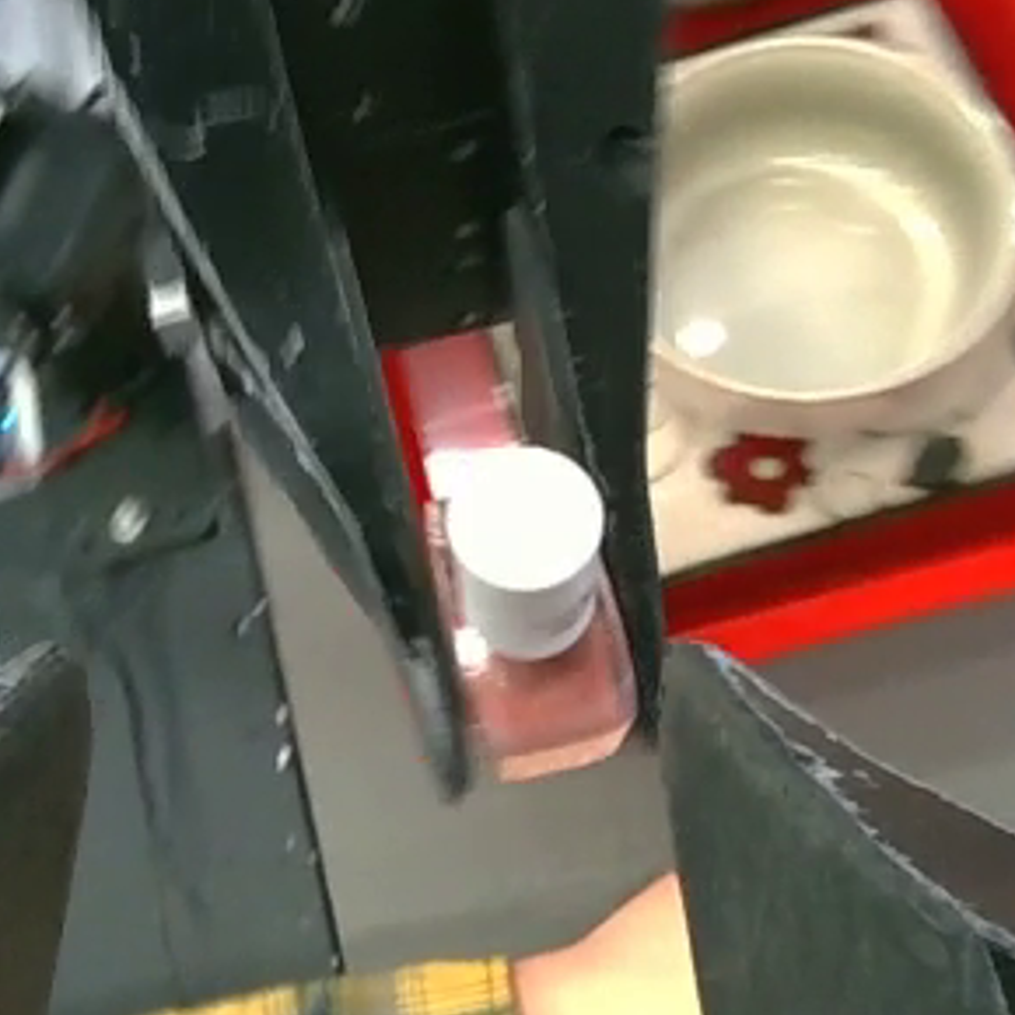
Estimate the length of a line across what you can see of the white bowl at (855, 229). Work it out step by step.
Physical span ≈ 14.1 cm
Edges: (846, 432), (866, 44)
Apparent span = sqrt((866 - 846)^2 + (432 - 44)^2) = 389 px
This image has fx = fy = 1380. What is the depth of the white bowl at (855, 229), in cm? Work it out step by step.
Depth = focal length * physical span / apparent span = 1380 * 14.1 / 389 = 50.0 cm
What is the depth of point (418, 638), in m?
0.178
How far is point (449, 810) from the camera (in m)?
0.504
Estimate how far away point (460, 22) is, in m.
0.174
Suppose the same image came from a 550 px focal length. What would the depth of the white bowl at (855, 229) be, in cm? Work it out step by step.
Depth = focal length * physical span / apparent span = 550 * 14.1 / 389 = 19.9 cm
